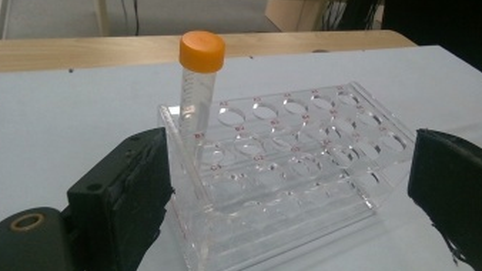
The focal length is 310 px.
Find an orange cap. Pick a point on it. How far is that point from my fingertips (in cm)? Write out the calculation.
Where the fingertips would meet: at (283, 161), depth ≈ 11.4 cm
Orange cap: at (201, 44), depth ≈ 13.9 cm
Ahead = object depth − fingertip depth = 13.9 − 11.4 = 2.5 cm
Right of the fingertips ≈ -3.5 cm
Down from the fingertips ≈ -5.1 cm
Distance = √(ahead² + right² + down²) = √(2.5² + (-3.5)² + (-5.1)²) = 6.7 cm
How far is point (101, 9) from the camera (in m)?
1.385
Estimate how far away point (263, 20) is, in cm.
227.4
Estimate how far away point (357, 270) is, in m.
0.209
